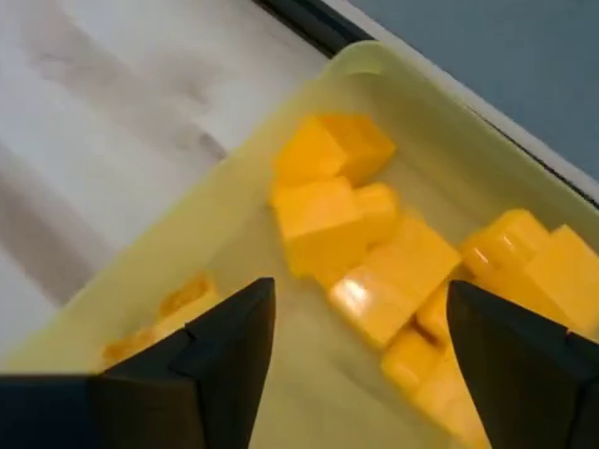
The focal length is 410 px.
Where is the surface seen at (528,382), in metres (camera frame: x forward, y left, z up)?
(0.068, -0.040, -0.028)

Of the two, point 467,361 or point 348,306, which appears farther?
point 348,306

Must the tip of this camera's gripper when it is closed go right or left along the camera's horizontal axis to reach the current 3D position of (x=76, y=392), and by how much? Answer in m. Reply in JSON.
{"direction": "left", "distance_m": 0.037}

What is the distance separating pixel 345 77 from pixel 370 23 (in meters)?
0.096

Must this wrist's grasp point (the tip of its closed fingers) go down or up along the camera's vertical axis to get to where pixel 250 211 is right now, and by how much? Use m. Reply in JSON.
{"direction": "up", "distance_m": 0.027}

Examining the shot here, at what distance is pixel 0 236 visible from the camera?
9.82 inches

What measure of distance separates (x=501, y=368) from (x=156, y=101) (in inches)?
10.20

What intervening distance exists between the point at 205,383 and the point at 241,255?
17.9 centimetres

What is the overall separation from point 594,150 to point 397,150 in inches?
5.37

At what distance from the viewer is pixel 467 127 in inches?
7.79

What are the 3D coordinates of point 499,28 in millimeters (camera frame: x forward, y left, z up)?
(288, -147, 145)

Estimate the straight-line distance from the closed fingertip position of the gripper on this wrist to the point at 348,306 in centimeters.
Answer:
9.5

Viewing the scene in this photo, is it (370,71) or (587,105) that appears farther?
(587,105)

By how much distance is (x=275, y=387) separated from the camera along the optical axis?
8.75 inches

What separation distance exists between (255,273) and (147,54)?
169mm

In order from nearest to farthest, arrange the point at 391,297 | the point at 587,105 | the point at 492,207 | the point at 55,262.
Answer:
1. the point at 391,297
2. the point at 492,207
3. the point at 55,262
4. the point at 587,105

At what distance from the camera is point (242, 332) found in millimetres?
78

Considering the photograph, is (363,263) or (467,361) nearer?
(467,361)

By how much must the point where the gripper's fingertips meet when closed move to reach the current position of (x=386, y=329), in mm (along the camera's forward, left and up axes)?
(88, -25, -33)

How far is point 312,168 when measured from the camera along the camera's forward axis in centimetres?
19.4

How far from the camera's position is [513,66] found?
0.277 metres

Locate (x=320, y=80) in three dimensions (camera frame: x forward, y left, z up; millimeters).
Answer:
(202, -11, 72)

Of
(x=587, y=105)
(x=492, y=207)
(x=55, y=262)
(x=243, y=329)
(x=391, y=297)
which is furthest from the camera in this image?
(x=587, y=105)

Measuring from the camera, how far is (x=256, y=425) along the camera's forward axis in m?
0.218

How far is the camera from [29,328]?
234 mm

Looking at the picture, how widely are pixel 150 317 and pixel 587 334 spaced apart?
0.710 feet

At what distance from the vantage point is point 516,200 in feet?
0.674
